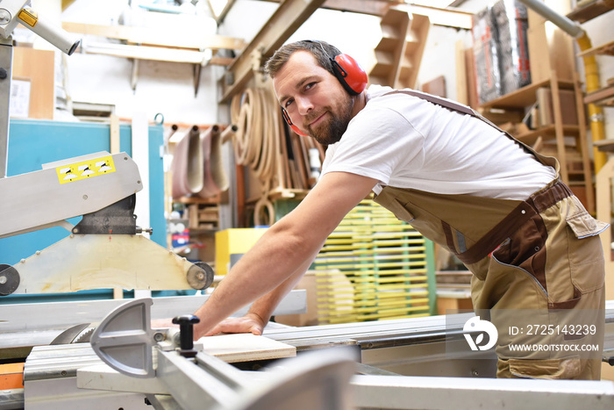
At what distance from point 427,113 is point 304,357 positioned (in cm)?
87

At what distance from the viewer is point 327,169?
1.07m

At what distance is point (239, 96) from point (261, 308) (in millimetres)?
5024

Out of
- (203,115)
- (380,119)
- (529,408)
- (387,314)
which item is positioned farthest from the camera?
(203,115)

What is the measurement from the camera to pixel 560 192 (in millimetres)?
1227

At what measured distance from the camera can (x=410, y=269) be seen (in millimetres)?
3764

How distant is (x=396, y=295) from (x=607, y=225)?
248 centimetres

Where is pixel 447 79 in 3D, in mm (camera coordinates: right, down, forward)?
(1368, -1219, 4902)

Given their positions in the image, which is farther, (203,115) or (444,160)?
(203,115)

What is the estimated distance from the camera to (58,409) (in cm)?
90

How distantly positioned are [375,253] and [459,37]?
2.48 meters

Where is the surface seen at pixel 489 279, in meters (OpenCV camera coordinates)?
(0.47, 0.19, 1.29)

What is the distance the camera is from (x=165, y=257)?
53.4 inches

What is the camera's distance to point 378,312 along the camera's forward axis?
11.8 ft

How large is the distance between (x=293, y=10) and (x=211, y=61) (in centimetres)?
252

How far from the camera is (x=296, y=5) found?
4.15 metres

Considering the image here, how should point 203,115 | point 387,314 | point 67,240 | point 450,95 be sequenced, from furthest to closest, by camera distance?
point 203,115
point 450,95
point 387,314
point 67,240

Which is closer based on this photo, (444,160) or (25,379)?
(25,379)

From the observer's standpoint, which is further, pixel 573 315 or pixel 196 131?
pixel 196 131

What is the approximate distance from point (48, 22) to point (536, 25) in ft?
11.5

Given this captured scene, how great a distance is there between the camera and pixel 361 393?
0.59 m

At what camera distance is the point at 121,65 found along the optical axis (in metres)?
6.70

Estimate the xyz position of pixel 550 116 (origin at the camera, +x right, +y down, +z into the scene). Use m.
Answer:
(1.79, -0.65, 3.70)
